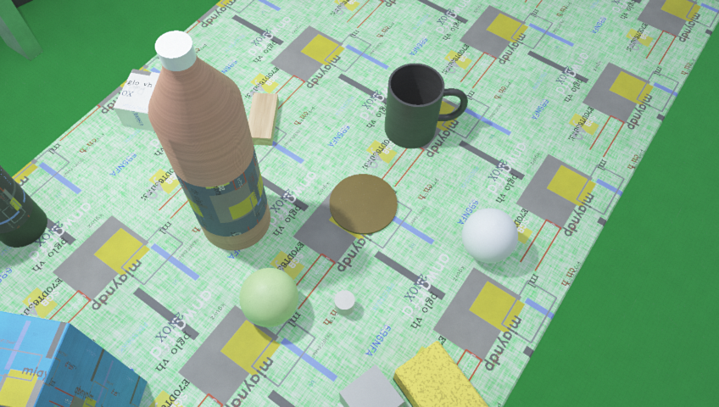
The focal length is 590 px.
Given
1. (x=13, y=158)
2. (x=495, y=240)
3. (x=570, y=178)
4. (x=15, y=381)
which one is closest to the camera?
(x=15, y=381)

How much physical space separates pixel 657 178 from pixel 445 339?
1.416 meters

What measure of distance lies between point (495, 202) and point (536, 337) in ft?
0.602

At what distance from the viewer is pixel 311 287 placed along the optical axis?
0.713 m

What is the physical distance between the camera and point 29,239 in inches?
28.66

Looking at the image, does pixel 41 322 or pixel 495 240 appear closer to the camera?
pixel 41 322

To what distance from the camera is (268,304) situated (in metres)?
0.639

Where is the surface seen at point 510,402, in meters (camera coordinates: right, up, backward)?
(0.381, -0.501, -1.482)

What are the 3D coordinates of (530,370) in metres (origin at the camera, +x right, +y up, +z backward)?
(0.441, -0.433, -1.522)

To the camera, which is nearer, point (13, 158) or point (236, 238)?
point (236, 238)

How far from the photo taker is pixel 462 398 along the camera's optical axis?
24.27 inches

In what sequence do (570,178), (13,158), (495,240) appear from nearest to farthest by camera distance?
(495,240)
(570,178)
(13,158)

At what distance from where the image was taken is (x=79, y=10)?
83.70 inches

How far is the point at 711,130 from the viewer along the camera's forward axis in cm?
191.0

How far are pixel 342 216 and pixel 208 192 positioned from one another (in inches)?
7.94

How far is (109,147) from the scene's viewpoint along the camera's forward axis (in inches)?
31.80

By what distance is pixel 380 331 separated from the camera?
27.09 inches

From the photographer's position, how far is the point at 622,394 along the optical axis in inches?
58.90

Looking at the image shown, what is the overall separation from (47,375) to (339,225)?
38.3cm

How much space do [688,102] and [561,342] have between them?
3.248ft

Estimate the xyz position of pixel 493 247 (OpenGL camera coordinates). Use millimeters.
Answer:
(156, -51, -683)

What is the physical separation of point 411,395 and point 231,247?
0.923ft
